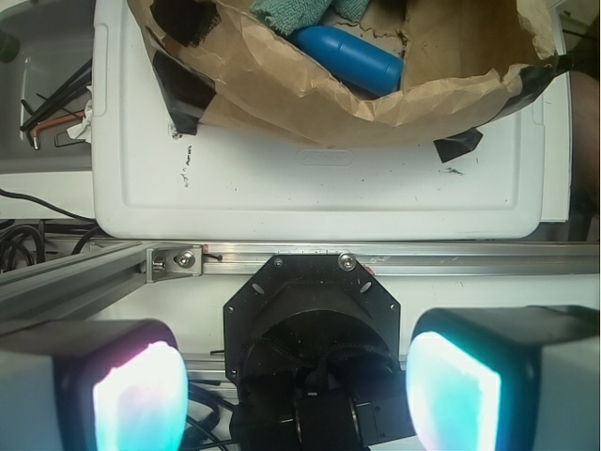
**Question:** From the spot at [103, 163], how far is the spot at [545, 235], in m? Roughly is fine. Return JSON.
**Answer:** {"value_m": 0.45}

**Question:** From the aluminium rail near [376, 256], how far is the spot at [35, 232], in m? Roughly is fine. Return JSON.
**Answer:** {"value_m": 0.35}

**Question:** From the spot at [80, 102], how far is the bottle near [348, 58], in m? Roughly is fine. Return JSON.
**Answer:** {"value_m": 0.27}

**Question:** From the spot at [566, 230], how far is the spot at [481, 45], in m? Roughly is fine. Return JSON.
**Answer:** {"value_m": 0.21}

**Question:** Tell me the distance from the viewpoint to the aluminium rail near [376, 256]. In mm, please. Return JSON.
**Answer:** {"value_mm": 294}

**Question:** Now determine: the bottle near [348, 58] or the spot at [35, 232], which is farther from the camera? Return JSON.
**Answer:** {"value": "spot at [35, 232]"}

